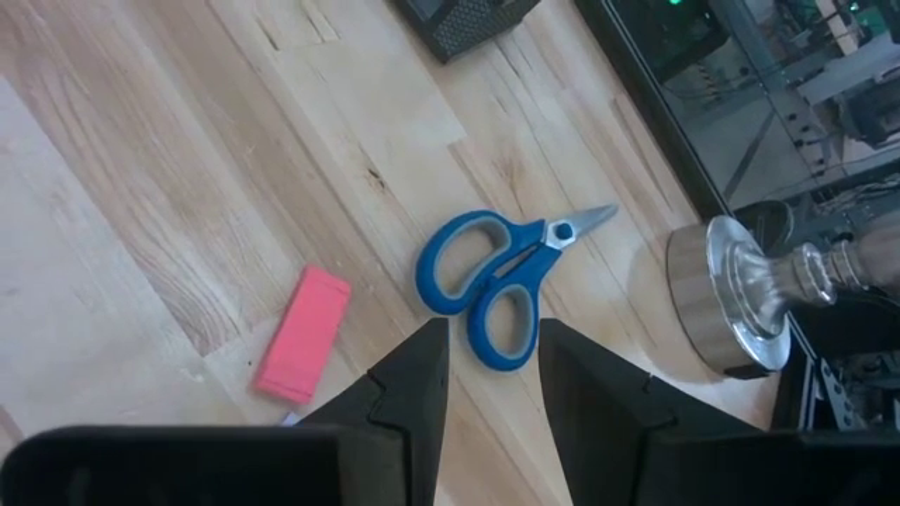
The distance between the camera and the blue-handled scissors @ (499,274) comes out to nine inches.
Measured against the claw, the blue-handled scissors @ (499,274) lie right.
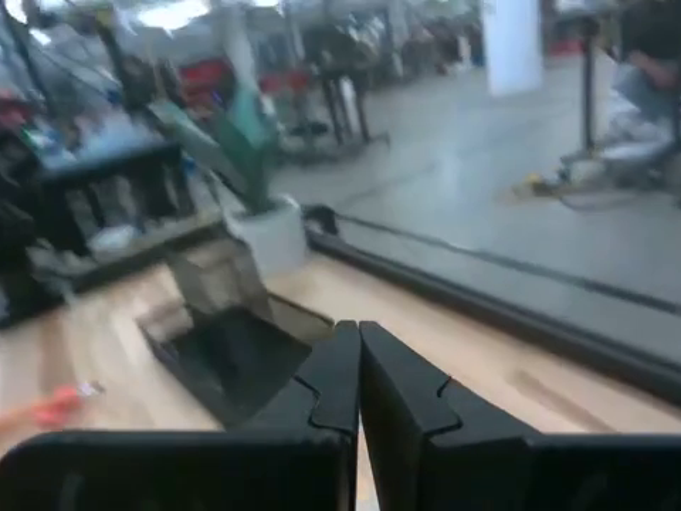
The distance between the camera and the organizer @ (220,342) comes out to sixteen inches.
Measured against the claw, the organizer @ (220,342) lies left.
